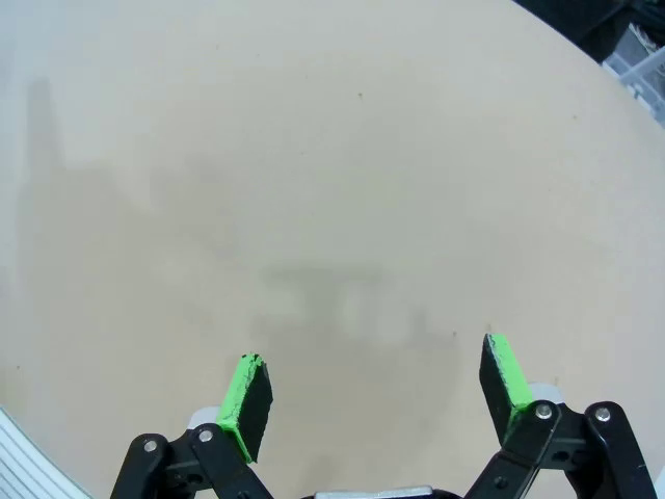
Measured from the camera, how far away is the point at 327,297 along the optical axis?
0.254 meters

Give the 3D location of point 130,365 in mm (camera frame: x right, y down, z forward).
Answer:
(-148, 79, 240)

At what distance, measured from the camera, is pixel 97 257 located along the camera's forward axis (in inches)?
9.75

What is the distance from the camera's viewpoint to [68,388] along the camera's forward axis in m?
0.233

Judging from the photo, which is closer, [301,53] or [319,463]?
[319,463]

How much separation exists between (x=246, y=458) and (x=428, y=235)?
20.6 cm

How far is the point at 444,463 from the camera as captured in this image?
9.61 inches

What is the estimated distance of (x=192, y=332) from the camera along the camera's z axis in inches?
9.69

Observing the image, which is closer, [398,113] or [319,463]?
[319,463]

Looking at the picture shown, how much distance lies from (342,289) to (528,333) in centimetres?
14.8

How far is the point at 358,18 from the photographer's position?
0.283 m

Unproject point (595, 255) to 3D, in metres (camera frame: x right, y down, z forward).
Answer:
(0.226, -0.002, 0.270)

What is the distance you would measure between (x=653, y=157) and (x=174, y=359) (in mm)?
488

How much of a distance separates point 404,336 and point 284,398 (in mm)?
94

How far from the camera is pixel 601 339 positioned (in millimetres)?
262

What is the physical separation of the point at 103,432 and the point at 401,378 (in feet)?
0.762

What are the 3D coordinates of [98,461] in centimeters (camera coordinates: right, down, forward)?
(-18.8, 16.2, 22.8)

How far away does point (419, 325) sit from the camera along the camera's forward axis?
0.255 metres

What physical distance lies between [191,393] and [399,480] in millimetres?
163

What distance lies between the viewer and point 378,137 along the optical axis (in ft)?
0.885
